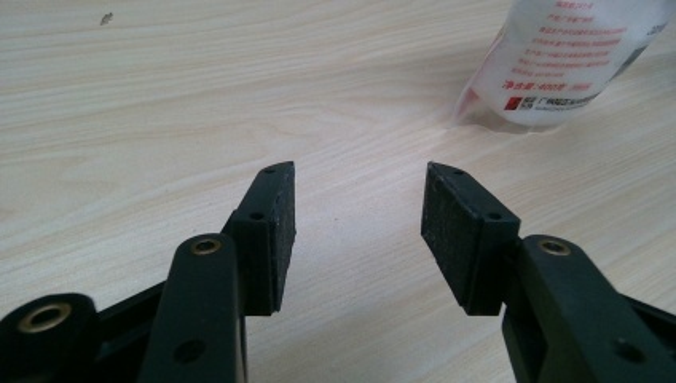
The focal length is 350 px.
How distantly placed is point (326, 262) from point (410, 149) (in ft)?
0.287

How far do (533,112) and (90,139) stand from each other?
0.248 meters

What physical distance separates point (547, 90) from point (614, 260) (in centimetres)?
9.7

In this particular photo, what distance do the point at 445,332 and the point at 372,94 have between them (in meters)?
0.147

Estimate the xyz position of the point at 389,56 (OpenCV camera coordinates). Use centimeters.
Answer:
(3.8, -9.8, 25.2)

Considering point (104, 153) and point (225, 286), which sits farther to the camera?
point (104, 153)

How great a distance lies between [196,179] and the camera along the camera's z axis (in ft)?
0.562

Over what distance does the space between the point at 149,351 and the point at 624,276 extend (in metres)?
0.211

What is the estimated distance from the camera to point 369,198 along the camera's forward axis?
17.8cm

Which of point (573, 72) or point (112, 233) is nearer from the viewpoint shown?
point (112, 233)

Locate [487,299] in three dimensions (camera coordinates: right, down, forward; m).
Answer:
(0.037, 0.026, 0.085)

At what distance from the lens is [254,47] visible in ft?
0.777

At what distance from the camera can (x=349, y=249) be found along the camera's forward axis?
0.527 ft

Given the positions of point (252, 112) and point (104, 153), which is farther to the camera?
point (252, 112)

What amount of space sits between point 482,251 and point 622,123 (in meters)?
0.243

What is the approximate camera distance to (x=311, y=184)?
179 mm

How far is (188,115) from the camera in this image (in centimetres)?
19.4

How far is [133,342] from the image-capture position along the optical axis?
62mm

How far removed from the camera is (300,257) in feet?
0.509

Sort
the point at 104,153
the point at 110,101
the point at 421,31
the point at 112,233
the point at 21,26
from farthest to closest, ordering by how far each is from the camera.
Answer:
the point at 421,31 > the point at 21,26 > the point at 110,101 > the point at 104,153 > the point at 112,233

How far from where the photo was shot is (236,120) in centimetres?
19.7

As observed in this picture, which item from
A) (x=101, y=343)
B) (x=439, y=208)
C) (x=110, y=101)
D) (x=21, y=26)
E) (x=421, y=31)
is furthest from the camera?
(x=421, y=31)

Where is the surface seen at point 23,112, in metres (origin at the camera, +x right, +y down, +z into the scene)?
(-0.165, -0.041, 0.180)
